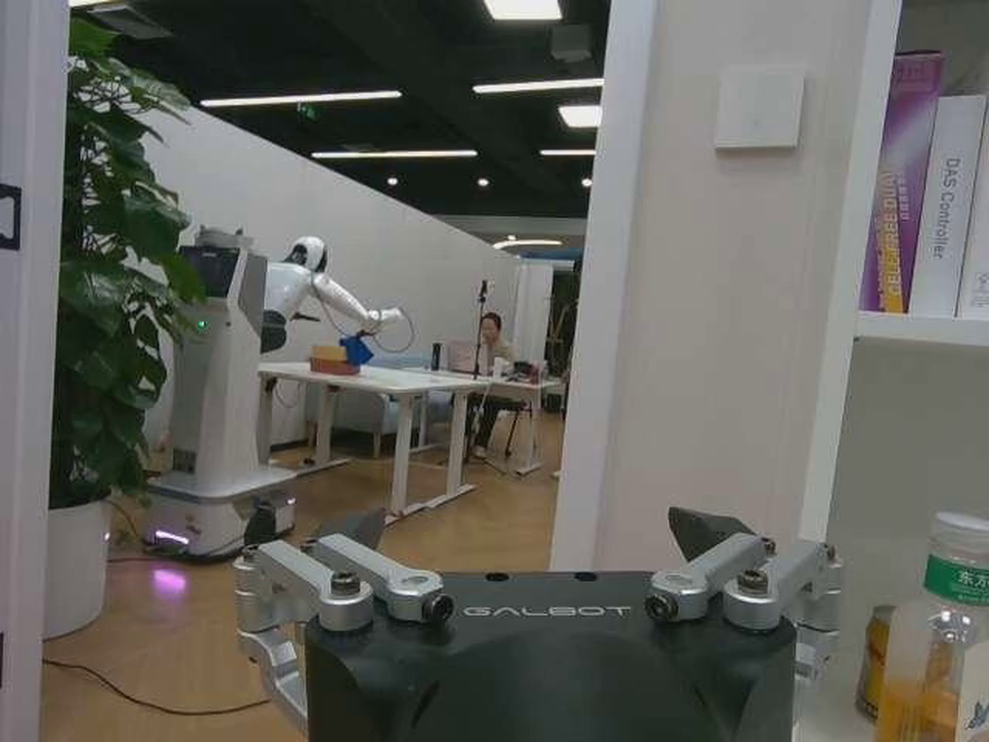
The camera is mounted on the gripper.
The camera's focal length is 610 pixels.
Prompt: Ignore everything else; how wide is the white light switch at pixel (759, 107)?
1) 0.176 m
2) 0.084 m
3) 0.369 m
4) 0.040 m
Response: 2

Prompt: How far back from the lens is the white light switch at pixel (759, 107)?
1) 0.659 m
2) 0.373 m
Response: 1

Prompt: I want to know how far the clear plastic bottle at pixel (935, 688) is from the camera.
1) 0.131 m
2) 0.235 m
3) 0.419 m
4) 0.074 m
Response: 3

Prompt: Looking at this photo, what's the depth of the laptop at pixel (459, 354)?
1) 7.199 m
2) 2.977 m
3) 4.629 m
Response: 3

